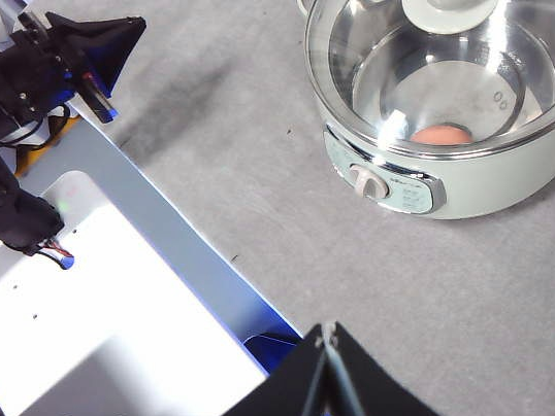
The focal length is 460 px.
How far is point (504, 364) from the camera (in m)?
0.408
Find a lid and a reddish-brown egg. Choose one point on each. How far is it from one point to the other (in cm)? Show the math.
Lid: pixel (464, 62), depth ≈ 47.5 cm
Reddish-brown egg: pixel (443, 135), depth ≈ 45.2 cm
Offset across the image ≈ 8.4 cm
Depth offset = 47.5 - 45.2 = 2.3 cm
Distance = sqrt(offset across the image^2 + depth offset^2) = sqrt(8.4^2 + 2.3^2) = 8.7 cm
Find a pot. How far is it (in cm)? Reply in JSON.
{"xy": [475, 175], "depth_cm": 35.4}
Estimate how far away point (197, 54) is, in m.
0.595
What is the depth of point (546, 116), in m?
0.330
